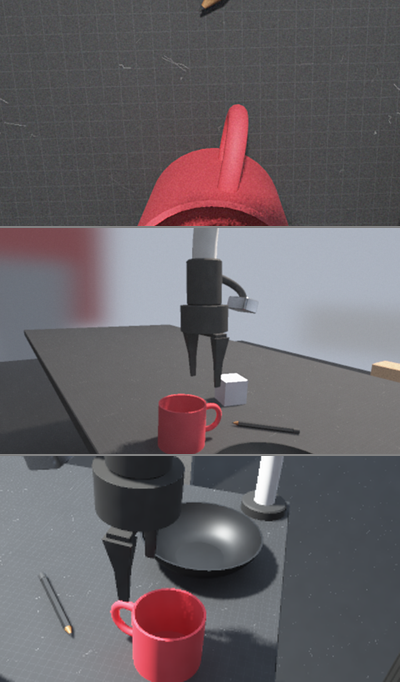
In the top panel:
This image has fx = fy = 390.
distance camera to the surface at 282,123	23.8 cm
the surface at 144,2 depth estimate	22.7 cm
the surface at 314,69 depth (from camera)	23.0 cm
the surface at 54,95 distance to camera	24.2 cm
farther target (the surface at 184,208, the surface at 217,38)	the surface at 217,38
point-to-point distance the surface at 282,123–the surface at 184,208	9.5 cm
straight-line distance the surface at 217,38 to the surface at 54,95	10.5 cm
